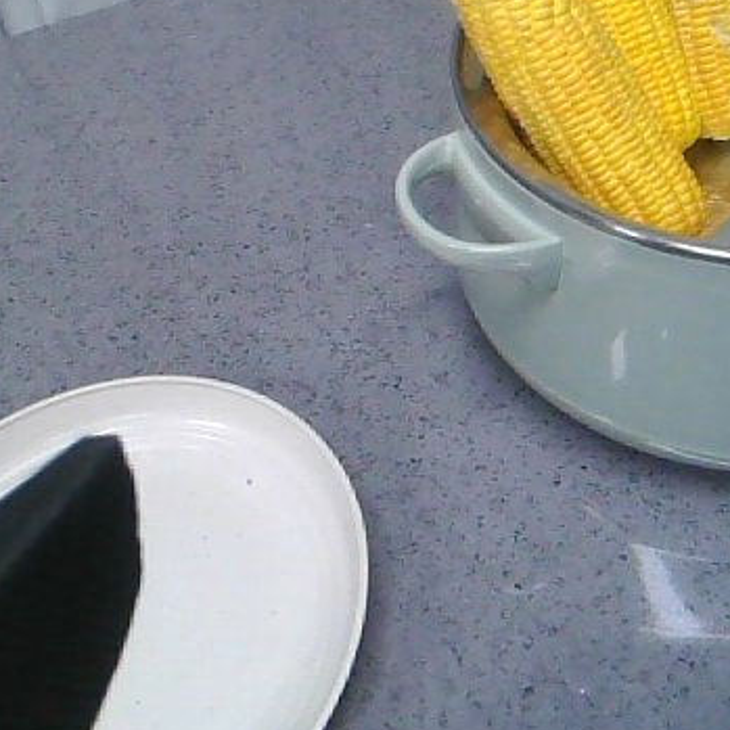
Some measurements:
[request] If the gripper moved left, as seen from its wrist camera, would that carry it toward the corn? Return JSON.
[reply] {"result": "no"}
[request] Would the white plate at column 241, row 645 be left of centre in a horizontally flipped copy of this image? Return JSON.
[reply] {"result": "no"}
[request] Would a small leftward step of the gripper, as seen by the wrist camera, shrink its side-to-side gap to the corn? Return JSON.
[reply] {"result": "no"}
